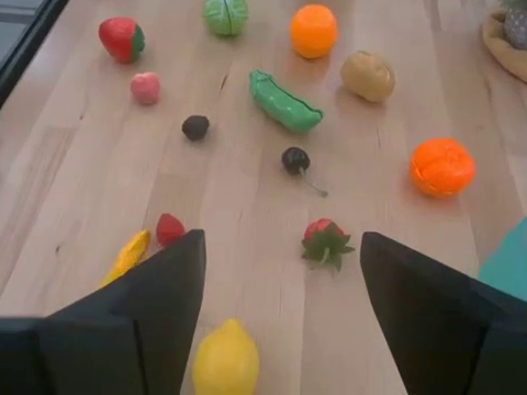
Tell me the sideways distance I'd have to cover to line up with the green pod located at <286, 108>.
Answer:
right 2.4 cm
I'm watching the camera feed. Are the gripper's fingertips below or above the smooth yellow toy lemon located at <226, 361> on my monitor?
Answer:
above
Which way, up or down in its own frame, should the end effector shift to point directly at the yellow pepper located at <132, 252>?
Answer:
down
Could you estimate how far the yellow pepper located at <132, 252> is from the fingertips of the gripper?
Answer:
20.0 cm
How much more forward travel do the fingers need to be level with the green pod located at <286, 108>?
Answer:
25.1 cm
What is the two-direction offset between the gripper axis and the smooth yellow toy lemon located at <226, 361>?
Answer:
left 2.4 cm and down 11.4 cm
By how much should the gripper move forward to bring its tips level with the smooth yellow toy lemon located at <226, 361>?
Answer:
6.9 cm
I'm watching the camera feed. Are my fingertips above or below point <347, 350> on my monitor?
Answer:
above
